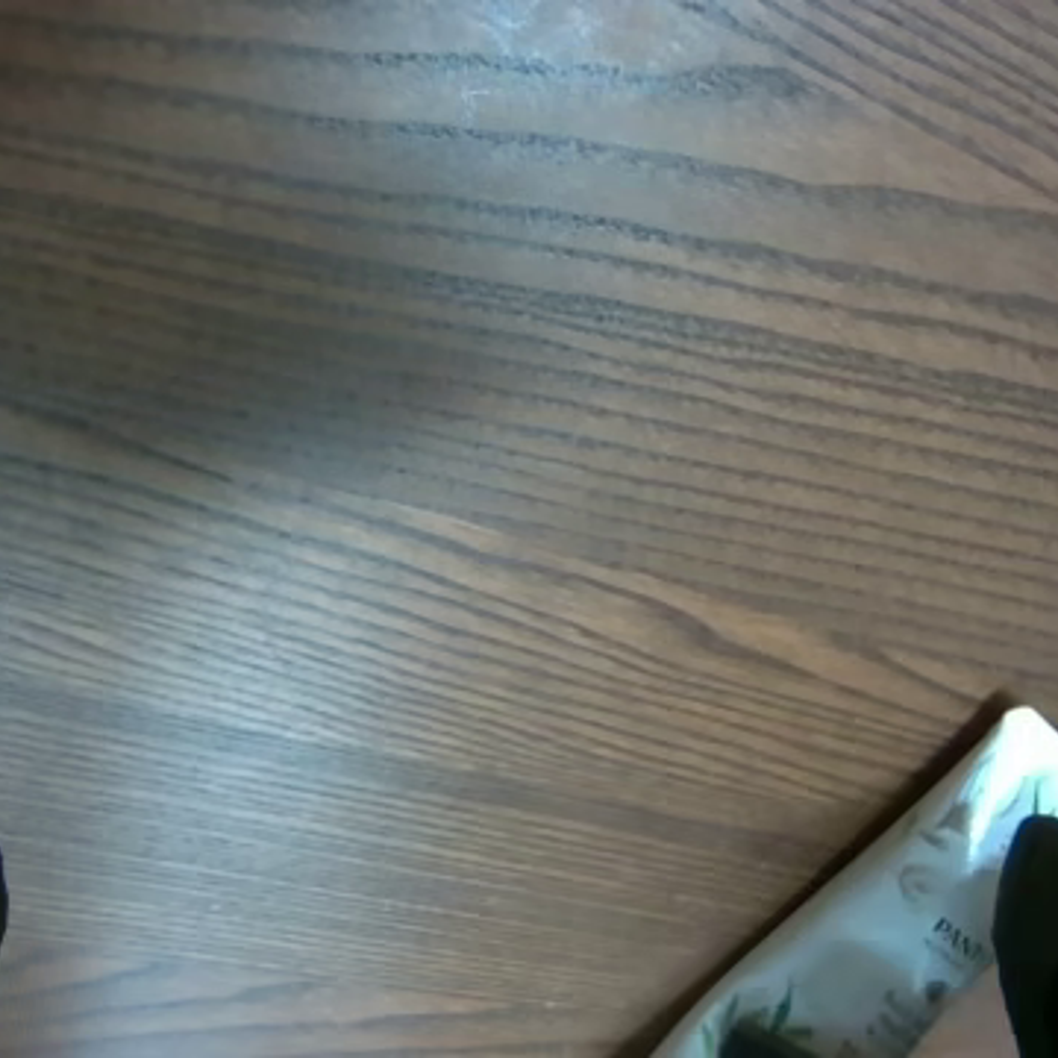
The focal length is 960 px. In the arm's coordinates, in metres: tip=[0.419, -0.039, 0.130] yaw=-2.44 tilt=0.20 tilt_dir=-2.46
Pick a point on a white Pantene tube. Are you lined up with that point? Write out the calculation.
White Pantene tube: at (847, 983)
Spot straight below the gripper: (361, 414)
Gap right in the image: about 0.152 m
Gap up in the image: about -0.202 m
Image right, in the arm's axes = (cos(yaw), sin(yaw)) = (cos(-2.44), sin(-2.44)) = (-0.764, -0.645)
Image up, in the arm's axes = (-sin(yaw), cos(yaw)) = (0.645, -0.764)
Move = gap right * image right + gap up * image up = 0.152 * (-0.764, -0.645) + (-0.202) * (0.645, -0.764) = (-0.246, 0.056) m
Goal = tip + move = (0.419, -0.039) + (-0.246, 0.056) = (0.173, 0.017) m
Length of the move = sqrt((-0.246)^2 + 0.056^2) = 0.252 m
Lined up (within 0.02 m)? 0.252 >= 0.02, so no
